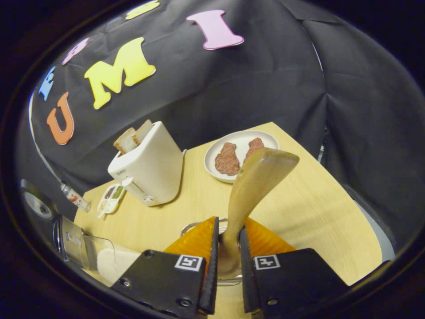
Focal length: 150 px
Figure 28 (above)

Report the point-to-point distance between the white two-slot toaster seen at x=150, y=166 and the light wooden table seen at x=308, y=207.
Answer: 329 millimeters.
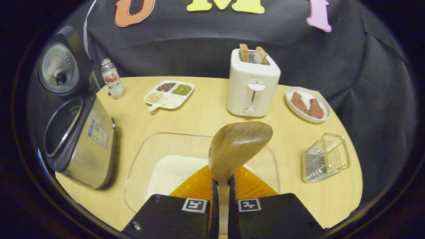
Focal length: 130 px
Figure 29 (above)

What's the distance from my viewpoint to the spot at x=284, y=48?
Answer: 485 millimeters.
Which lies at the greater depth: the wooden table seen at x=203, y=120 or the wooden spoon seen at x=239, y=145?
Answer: The wooden table.
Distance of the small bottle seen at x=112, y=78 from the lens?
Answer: 356 millimeters.
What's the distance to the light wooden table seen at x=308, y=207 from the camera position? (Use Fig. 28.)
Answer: 199 millimeters.
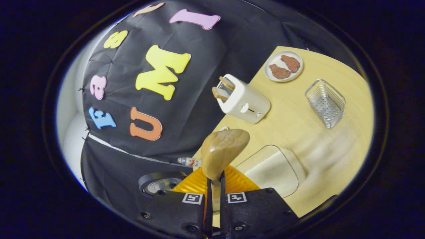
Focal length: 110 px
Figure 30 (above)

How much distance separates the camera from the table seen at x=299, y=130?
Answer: 251 millimeters.
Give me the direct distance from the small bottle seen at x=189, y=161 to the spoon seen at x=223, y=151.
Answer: 599 millimeters.
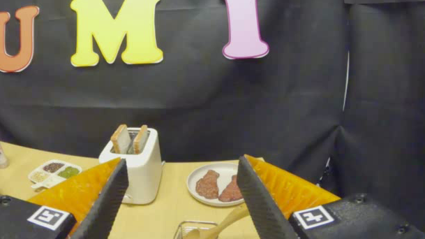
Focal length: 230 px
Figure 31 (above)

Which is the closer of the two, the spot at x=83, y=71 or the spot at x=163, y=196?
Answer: The spot at x=163, y=196.
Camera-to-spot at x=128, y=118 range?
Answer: 810 millimeters.
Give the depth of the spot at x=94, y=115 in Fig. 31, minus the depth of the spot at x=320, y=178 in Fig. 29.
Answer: 588 millimeters.
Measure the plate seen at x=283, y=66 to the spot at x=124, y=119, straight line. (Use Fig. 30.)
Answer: 1089 millimeters.
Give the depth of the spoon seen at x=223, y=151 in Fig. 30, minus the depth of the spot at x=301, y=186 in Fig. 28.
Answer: -161 millimeters.
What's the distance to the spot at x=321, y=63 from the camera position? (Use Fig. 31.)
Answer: 844 millimeters.
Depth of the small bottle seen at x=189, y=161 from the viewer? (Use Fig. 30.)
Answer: 599 millimeters.
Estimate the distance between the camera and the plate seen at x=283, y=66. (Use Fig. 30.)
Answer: 335 millimeters.
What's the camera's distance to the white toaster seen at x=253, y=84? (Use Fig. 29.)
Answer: 284 millimeters.
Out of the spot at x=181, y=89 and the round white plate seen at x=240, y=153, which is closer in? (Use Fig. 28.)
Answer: The round white plate seen at x=240, y=153.
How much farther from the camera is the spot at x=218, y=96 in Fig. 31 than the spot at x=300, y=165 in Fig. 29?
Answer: 586 millimeters.
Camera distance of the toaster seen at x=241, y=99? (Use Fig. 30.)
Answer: 329 millimeters.
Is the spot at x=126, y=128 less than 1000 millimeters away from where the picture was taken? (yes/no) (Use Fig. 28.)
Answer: Yes.
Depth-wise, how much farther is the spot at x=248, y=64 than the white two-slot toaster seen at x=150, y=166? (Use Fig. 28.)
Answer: 169 millimeters.
